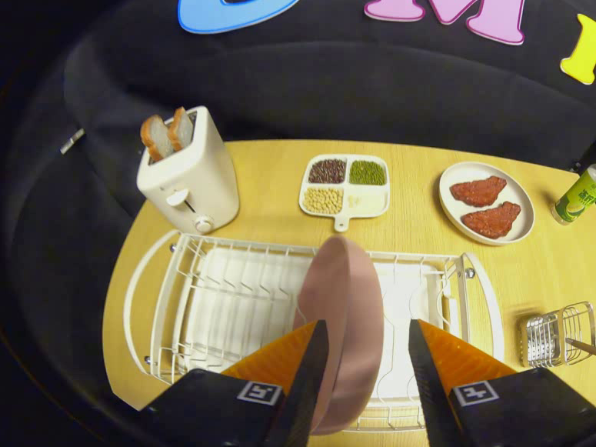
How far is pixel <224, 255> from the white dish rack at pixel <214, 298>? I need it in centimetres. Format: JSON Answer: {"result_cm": 7.6}
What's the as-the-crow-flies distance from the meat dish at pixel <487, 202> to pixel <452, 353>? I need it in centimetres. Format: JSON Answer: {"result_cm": 39.9}
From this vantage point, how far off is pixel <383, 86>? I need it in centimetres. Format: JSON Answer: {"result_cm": 42.5}
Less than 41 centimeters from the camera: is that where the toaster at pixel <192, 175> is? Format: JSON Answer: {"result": true}
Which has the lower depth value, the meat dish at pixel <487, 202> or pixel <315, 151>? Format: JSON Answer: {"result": "meat dish at pixel <487, 202>"}
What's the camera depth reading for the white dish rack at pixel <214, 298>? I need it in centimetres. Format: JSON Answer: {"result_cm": 34.3}
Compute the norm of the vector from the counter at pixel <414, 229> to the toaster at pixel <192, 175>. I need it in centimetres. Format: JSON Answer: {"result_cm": 34.1}
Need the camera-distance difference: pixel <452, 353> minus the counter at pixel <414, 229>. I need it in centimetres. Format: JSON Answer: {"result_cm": -28.3}
